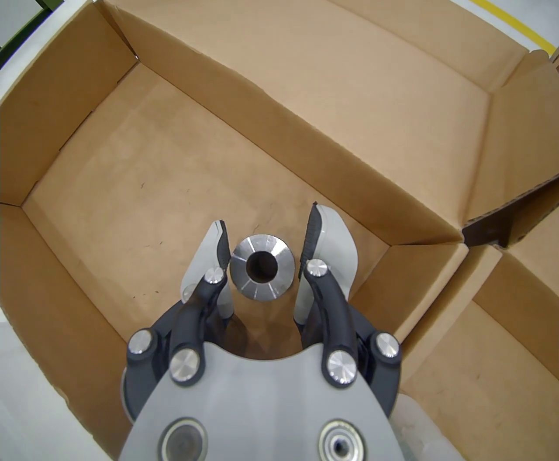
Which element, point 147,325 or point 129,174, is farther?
point 129,174

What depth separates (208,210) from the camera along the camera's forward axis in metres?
0.176

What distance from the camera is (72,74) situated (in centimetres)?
17.1

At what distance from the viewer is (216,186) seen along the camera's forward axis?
17.9 centimetres

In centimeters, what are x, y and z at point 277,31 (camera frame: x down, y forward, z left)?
(-14.0, 15.0, -0.3)

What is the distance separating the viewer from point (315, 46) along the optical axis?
0.148 meters

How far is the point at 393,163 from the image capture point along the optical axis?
0.104 m

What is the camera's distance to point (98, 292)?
17.6 cm

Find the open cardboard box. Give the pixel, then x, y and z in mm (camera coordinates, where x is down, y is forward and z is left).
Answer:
[131, 175], at (-40, 189, 132)

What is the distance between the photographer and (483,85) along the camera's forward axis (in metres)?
0.183

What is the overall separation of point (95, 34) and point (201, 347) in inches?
10.32

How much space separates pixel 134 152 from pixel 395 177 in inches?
8.50

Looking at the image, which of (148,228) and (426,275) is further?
(148,228)

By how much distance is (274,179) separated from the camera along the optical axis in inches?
6.84

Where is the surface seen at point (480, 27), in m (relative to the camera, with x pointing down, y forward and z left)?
(-0.189, 0.176, -0.205)

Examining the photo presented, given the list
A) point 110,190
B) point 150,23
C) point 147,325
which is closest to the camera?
point 150,23

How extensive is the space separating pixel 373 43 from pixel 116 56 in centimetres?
24.4

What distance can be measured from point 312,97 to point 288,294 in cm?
13.4
